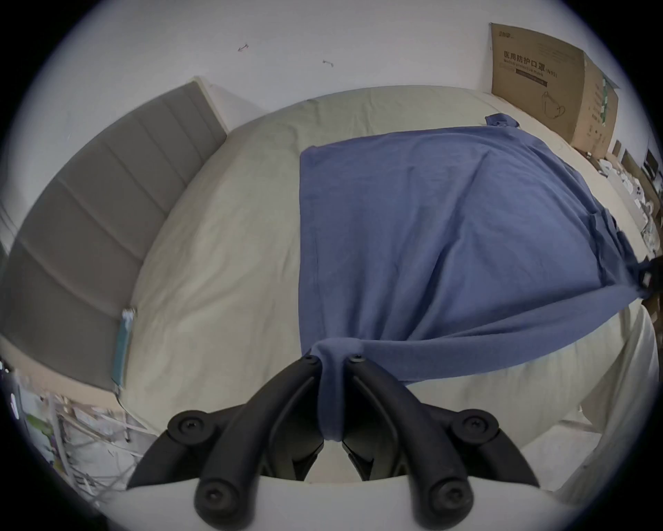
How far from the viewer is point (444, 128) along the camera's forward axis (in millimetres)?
311

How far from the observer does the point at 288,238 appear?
0.242 m

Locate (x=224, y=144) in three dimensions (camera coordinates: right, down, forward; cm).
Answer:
(-44.7, -51.2, 64.2)

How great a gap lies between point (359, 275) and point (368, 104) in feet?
1.970

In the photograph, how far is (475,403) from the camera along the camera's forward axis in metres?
0.108

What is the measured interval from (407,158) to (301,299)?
263 millimetres

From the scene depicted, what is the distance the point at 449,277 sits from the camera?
0.518 feet

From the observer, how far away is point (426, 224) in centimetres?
19.4

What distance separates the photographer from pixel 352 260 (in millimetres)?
196

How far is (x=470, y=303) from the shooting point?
14.4cm

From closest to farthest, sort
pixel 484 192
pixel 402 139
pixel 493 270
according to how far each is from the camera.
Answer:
1. pixel 493 270
2. pixel 484 192
3. pixel 402 139

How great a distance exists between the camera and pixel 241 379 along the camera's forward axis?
164mm

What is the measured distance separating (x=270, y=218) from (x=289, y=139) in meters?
0.294

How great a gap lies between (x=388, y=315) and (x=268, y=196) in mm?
264

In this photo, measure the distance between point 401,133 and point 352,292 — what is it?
344mm

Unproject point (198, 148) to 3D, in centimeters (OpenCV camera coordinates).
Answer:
(-50.8, -45.0, 54.6)

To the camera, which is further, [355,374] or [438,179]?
[438,179]

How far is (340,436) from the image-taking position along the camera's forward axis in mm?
84

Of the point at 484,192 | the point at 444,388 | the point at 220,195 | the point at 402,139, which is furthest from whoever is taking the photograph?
the point at 220,195

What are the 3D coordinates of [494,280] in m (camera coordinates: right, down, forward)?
(0.160, 0.014, 0.150)

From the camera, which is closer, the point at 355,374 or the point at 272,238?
the point at 355,374

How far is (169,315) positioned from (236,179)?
31.1cm

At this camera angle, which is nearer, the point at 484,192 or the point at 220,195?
the point at 484,192
